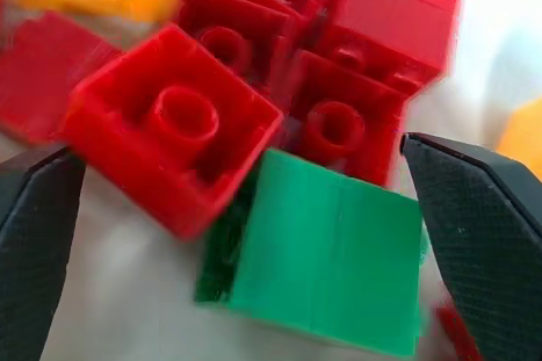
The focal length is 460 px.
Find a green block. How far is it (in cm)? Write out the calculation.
Position in the image: (329, 257)
Edges: (299, 331), (343, 175)
Span in the image = sqrt((343 - 299)^2 + (331 - 175)^2) = 162 px
Actual span ≈ 3.3 cm
Distance from the camera = focal length * actual span / span in the image = 460 * 3.3 / 162 = 9.4 cm
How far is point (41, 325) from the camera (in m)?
0.07
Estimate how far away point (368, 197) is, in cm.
9.9
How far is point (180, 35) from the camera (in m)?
0.09
